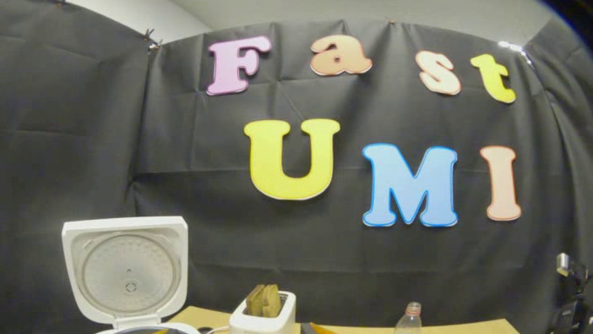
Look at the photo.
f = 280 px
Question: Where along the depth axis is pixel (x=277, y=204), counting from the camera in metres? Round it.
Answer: Roughly 0.98 m.

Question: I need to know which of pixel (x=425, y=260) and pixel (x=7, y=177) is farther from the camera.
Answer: Pixel (x=425, y=260).

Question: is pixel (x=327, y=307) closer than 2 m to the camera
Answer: Yes.

